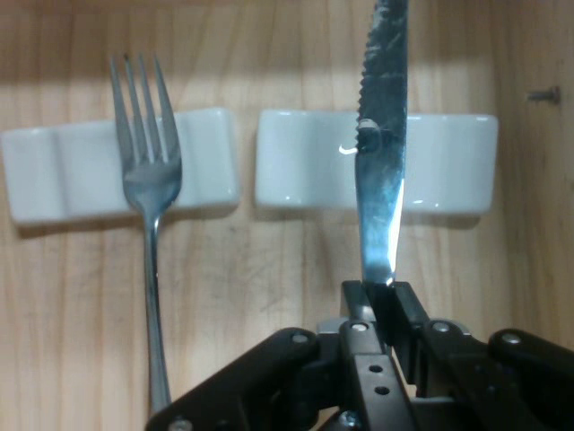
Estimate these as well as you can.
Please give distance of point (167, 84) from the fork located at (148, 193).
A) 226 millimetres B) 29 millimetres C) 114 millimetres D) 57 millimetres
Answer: D)
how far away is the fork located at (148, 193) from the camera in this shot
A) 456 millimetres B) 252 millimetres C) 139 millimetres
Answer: B)
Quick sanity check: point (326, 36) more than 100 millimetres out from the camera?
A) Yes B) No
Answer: A)
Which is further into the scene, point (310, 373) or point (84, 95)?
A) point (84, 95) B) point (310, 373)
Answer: A)
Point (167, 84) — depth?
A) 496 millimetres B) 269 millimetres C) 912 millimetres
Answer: B)
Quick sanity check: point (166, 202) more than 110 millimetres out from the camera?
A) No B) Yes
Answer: B)
